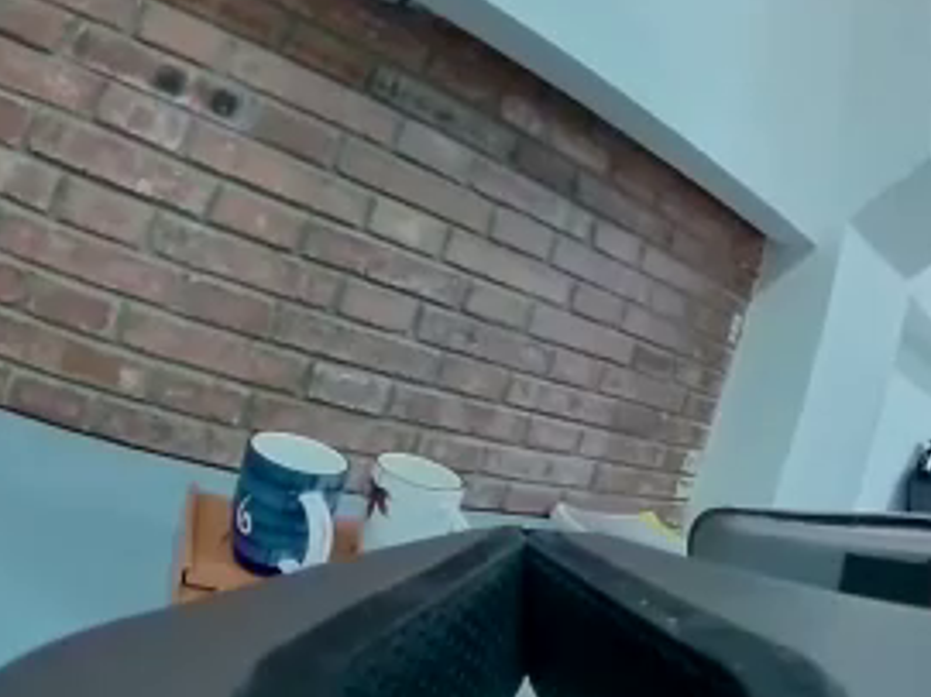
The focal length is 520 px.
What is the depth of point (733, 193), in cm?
88.4
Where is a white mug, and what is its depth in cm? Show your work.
Pixel: (413, 492)
Edge pixels: (369, 503), (462, 503)
Apparent span = 462 − 369 = 93 px
Physical span ≈ 7.0 cm
Distance = focal length × physical span ÷ apparent span = 520 × 7.0 ÷ 93 = 39.1 cm
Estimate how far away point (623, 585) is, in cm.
8.1
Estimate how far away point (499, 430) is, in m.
0.791
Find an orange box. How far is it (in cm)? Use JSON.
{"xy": [207, 564], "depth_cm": 29.4}
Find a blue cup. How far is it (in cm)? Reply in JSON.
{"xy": [290, 482], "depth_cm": 31.4}
